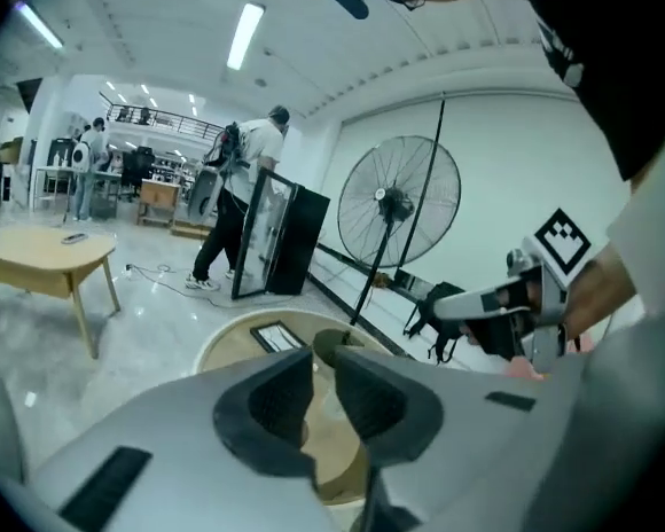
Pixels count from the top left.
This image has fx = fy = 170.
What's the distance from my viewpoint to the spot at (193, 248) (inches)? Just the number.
76.1

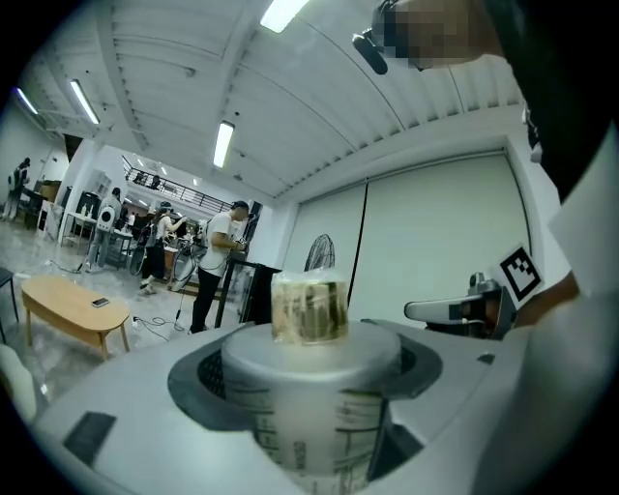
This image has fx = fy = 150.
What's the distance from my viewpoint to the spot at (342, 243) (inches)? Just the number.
78.9

